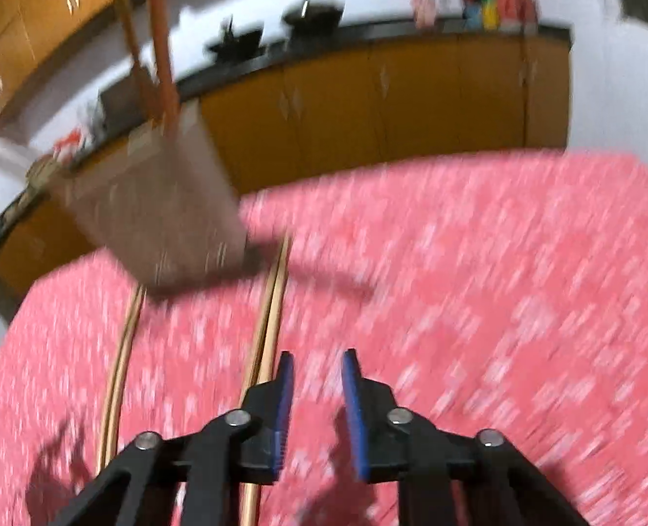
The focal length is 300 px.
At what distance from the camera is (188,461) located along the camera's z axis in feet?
0.199

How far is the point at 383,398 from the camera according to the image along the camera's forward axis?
89 mm

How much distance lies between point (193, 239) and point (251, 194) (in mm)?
1276

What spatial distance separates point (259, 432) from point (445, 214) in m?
0.249

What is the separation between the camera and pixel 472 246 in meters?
0.227

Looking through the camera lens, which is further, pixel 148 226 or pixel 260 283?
pixel 260 283

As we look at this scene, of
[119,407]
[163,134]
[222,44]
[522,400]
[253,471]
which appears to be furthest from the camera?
[222,44]

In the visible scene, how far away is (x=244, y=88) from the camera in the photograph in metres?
1.083

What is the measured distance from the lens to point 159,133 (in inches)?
6.32

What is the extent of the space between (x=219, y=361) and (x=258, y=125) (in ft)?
4.021

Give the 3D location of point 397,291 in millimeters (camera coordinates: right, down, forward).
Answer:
(54, 20, 214)

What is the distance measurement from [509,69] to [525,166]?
1.273 meters

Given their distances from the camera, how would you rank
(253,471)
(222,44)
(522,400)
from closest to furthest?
1. (253,471)
2. (522,400)
3. (222,44)

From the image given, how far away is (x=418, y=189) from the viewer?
0.302 m

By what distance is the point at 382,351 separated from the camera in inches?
7.14

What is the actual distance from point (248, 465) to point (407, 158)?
148.6 centimetres

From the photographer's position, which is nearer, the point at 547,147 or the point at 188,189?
the point at 188,189

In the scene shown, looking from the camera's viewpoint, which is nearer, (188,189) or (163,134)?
(163,134)

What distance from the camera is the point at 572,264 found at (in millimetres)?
186

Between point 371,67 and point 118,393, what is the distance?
1.328 m

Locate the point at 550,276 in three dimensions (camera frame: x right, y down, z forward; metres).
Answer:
(0.175, 0.007, 0.185)

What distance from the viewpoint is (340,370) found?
0.586ft

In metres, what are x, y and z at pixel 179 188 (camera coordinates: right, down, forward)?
(-0.102, -0.055, 0.194)
